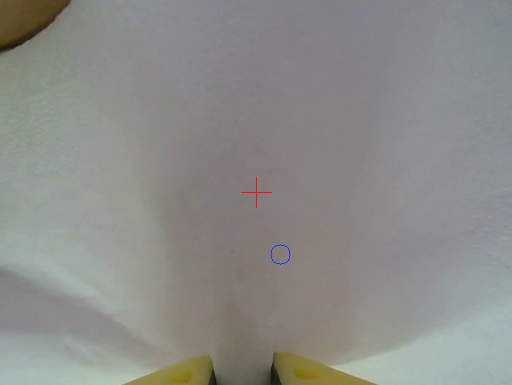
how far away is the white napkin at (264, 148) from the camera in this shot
0.104 m
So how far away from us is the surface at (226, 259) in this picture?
0.108 m
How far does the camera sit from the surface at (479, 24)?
0.103 m
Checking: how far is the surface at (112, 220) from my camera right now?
0.110 m
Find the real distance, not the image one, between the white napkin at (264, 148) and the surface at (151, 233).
0.038 m
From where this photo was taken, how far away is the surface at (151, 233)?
0.109 m
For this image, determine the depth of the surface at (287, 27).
0.099 m
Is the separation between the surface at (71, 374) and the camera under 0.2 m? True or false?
true
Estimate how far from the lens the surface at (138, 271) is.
0.111 m
